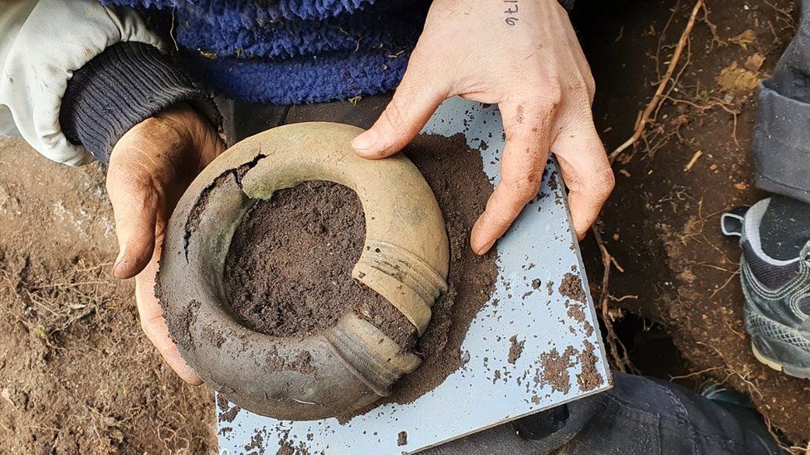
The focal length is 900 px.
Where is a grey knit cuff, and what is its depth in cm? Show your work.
Position in the image: (124, 95)
Edge pixels: (59, 118), (185, 75)
Size in pixels = √((185 - 59)² + (118 - 75)²) = 133 px
True size ≈ 7.8 cm
Distance from the camera = focal length × true size / size in pixels = 900 × 7.8 / 133 = 52.8 cm
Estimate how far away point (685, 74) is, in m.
0.678
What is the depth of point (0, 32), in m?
0.500
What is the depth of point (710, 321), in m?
0.685
